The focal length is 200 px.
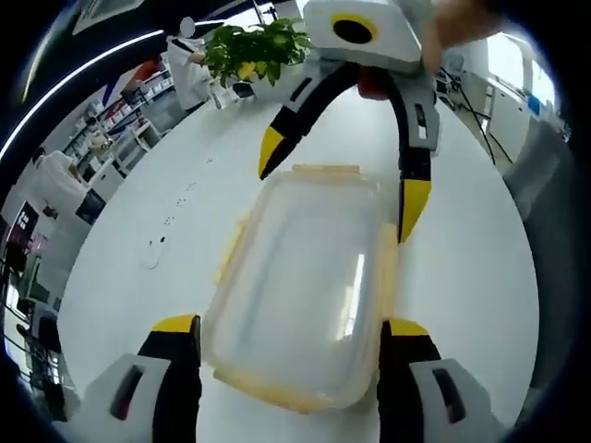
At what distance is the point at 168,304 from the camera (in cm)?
20.6

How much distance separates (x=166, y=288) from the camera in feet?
0.725

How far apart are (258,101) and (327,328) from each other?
728 millimetres

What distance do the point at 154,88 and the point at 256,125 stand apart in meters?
4.851

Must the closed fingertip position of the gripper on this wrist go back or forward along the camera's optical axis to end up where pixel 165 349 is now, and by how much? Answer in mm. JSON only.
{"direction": "back", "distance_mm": 69}

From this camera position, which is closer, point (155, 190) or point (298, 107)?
point (298, 107)

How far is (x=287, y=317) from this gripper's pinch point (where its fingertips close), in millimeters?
49

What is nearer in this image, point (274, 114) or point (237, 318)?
point (237, 318)

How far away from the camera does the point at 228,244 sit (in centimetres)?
23.8

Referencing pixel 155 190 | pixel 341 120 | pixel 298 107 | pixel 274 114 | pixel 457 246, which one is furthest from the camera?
pixel 274 114

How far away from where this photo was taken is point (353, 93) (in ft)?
1.516

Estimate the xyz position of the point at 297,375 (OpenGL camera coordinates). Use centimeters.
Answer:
(0.4, -11.5, -12.3)

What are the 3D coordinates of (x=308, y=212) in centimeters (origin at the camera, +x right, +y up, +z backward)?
(1.9, 1.9, -22.9)

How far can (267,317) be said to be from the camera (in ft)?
0.555

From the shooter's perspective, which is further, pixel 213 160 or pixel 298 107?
pixel 213 160

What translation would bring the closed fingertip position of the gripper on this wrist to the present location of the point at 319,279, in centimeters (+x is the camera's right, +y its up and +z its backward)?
(2.7, 0.4, -5.2)

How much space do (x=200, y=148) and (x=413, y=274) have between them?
0.540 metres

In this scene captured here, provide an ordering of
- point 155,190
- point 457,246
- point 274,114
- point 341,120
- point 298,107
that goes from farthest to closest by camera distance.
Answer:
point 274,114 > point 155,190 > point 341,120 > point 457,246 > point 298,107

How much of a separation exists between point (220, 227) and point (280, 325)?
0.159m

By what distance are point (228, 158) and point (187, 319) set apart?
355mm

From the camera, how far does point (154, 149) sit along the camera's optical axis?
26.03 inches

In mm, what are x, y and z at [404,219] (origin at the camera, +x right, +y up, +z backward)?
(80, 7, -125)

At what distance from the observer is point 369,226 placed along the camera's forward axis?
0.199 meters

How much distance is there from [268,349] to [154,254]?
0.247 metres

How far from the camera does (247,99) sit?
66.3 centimetres

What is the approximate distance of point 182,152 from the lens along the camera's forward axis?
48.9 centimetres

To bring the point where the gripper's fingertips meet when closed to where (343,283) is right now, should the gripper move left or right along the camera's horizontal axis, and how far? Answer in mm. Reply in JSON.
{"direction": "right", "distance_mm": 48}
